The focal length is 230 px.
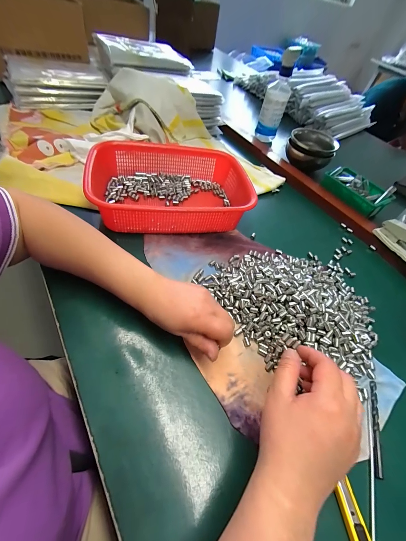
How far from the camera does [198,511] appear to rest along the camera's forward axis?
20.7 centimetres

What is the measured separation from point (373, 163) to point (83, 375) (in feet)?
4.60

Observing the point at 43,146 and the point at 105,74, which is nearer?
the point at 43,146

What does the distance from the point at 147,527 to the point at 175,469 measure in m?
0.04

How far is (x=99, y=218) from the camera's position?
0.44m

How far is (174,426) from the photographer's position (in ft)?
0.81

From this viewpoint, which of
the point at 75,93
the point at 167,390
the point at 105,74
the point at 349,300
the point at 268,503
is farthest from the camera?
the point at 105,74

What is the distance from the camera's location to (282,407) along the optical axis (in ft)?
0.66

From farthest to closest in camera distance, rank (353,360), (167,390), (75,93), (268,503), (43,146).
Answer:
(75,93) > (43,146) > (353,360) > (167,390) > (268,503)

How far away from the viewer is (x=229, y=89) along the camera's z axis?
44.45 inches

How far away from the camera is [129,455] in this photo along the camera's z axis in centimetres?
22.6

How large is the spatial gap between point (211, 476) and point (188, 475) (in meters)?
0.02

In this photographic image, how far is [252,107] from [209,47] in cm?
59.9

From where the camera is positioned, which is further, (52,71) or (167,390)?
(52,71)

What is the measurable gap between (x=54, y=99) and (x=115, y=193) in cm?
43.5

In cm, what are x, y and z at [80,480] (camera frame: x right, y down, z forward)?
(-16.7, 28.8, 32.1)

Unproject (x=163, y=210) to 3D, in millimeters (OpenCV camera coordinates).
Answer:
(-61, -92, 358)

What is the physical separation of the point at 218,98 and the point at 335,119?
18.89 inches

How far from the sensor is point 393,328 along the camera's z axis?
493 millimetres

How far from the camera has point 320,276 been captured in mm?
402

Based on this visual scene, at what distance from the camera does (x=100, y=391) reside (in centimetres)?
25.5

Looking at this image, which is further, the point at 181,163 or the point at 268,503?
the point at 181,163

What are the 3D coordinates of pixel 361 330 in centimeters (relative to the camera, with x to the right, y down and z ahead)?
(23.9, 9.1, 35.3)
